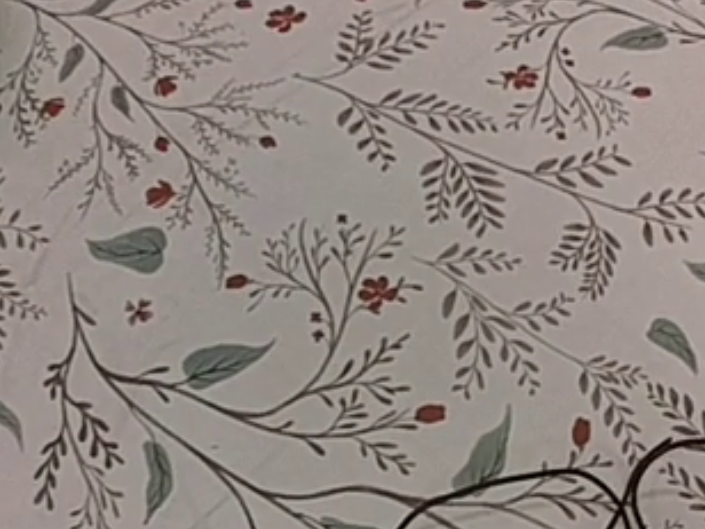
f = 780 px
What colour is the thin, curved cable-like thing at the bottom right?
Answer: The cable-like thing is black.
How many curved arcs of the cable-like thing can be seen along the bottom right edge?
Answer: Two arcs
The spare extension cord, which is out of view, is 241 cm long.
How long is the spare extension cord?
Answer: 241 cm
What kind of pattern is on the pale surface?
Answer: Leafy branches with small flowers
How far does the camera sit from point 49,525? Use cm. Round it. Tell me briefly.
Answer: The camera sees point 49,525 at a depth of 25 cm.
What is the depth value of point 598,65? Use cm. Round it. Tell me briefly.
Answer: Looking through the camera, point 598,65 is about 31 cm away.
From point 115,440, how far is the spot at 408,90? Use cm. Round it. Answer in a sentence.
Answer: Point 115,440 and the spot at 408,90 sit about 18 cm from each other.
